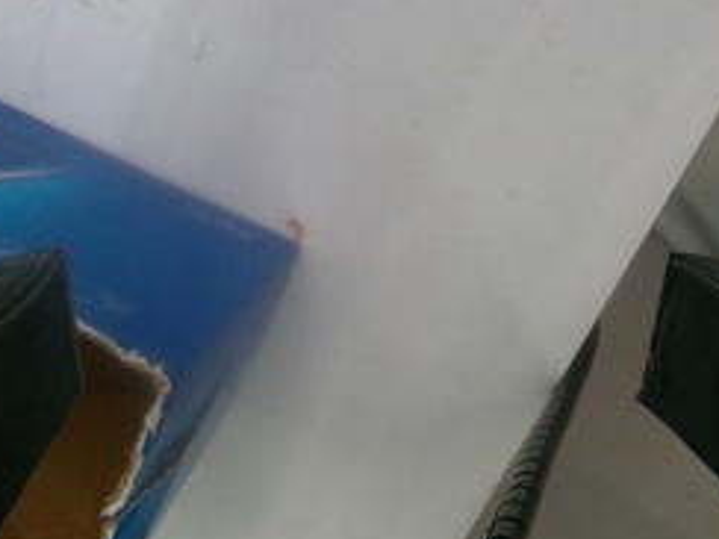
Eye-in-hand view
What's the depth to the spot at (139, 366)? 15.7 cm from the camera.
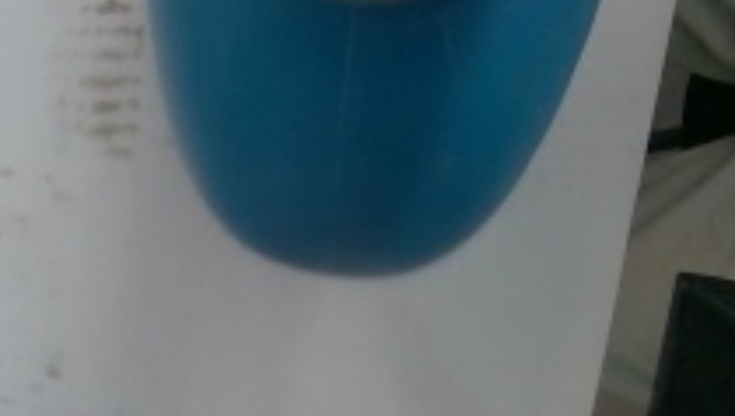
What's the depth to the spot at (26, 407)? 36.2 cm from the camera.
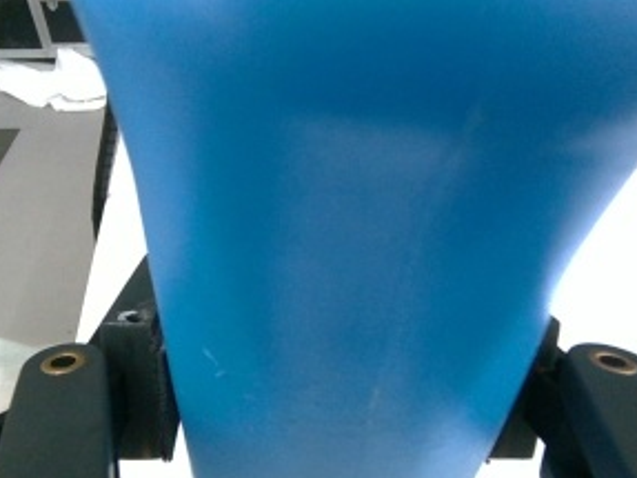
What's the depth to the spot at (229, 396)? 6.4 cm from the camera.
